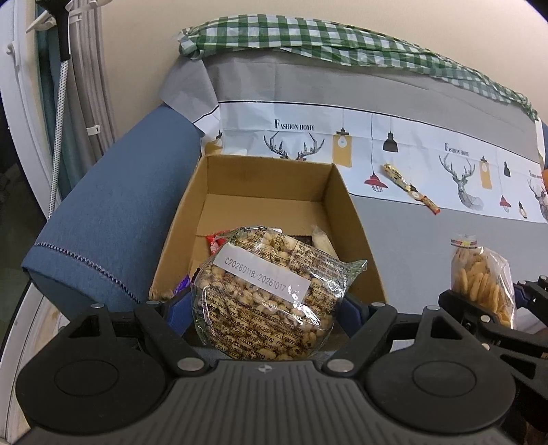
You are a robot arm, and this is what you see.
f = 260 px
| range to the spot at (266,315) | 11.8 cm. |
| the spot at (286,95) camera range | 68.5 cm. |
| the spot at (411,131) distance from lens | 70.4 cm. |
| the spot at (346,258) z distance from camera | 41.6 cm. |
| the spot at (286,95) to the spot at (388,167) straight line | 37.7 cm. |
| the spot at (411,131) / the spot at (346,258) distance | 58.2 cm. |
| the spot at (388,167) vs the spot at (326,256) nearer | The spot at (326,256). |
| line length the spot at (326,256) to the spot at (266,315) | 4.7 cm. |
